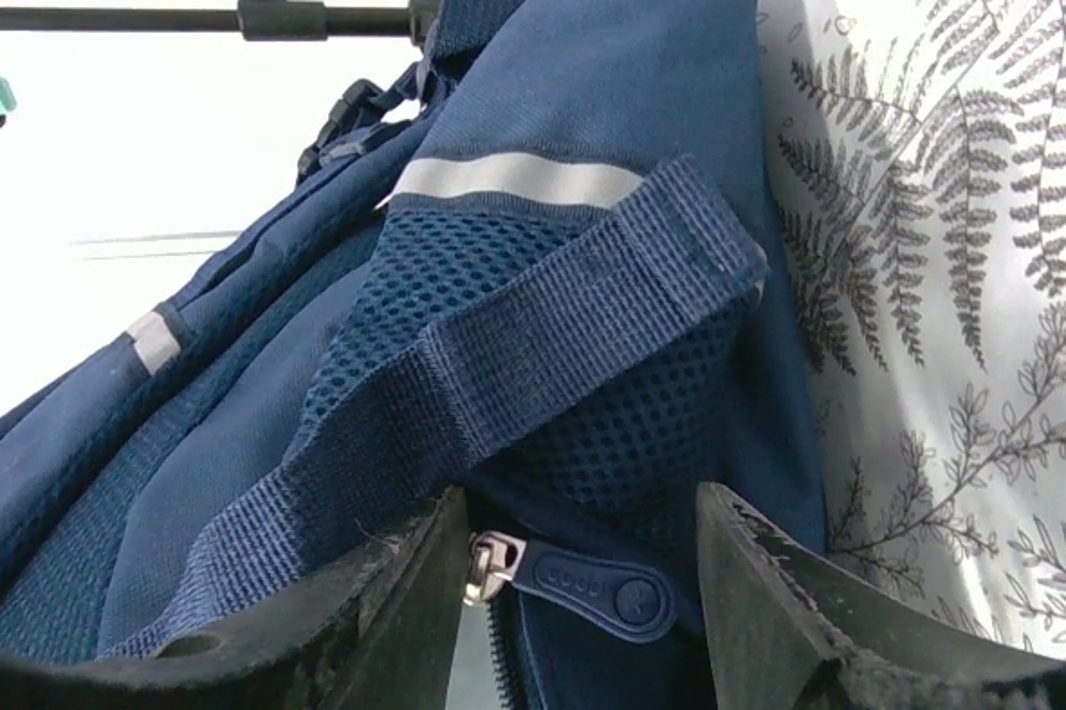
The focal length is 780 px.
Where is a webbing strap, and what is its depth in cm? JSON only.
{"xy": [511, 357], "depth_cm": 13.5}
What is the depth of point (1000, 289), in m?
0.15
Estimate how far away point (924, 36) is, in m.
0.16
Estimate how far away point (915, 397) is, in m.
0.18
